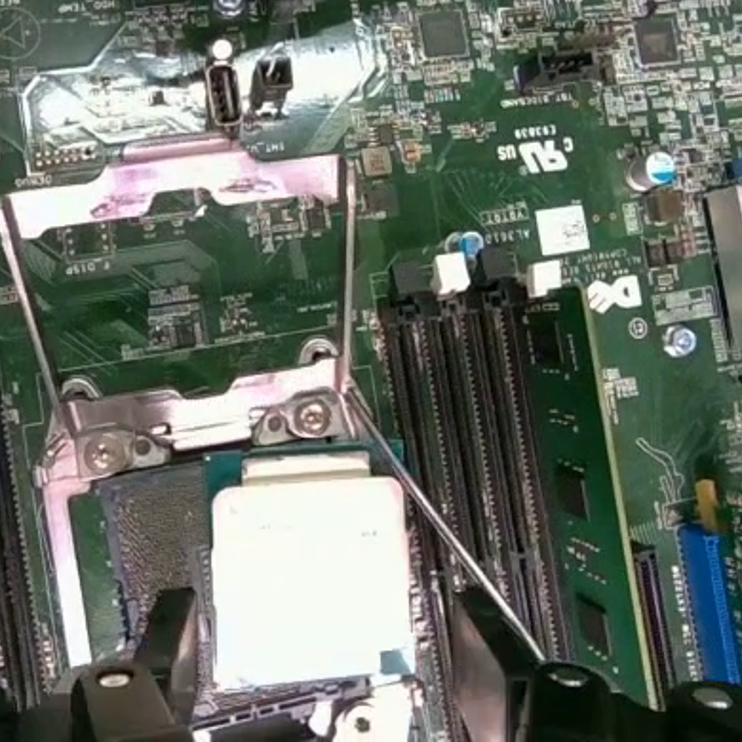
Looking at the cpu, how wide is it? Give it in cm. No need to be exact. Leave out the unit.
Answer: 4
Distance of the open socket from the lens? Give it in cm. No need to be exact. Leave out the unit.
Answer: 17
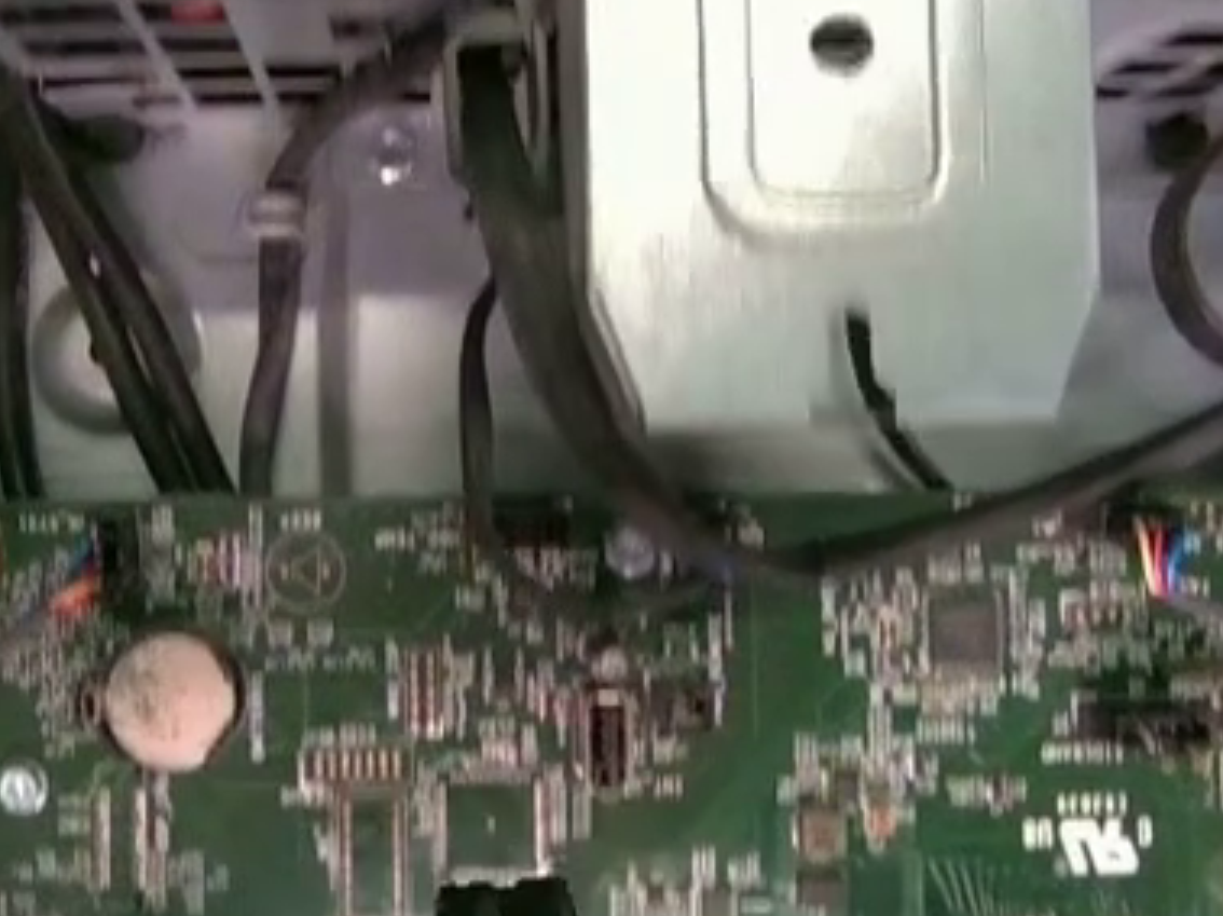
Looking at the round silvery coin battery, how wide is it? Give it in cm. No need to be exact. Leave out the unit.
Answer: 2
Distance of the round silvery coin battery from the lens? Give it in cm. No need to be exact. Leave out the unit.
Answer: 19
